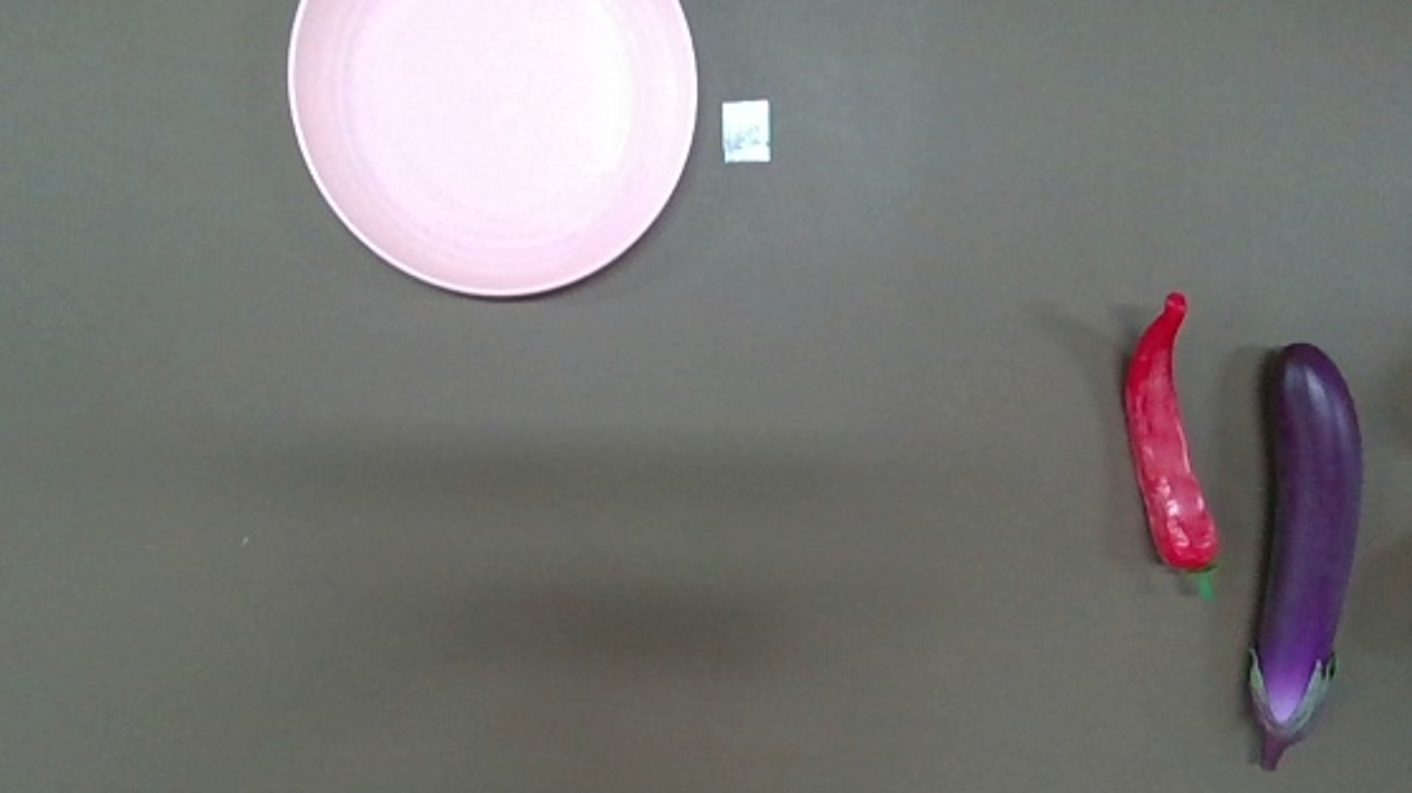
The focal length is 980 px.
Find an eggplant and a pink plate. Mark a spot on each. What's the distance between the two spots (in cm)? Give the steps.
Eggplant: pixel (1309, 402), depth ~ 51.8 cm
Pink plate: pixel (496, 56), depth ~ 49.2 cm
Gap across the image ~ 46.2 cm
Depth gap = 51.8 - 49.2 = 2.6 cm
Distance = sqrt(gap across the image**2 + depth gap**2) = sqrt(46.2**2 + 2.6**2) = 46.3 cm
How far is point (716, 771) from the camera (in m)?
0.571
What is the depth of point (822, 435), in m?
0.538
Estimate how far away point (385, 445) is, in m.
0.530
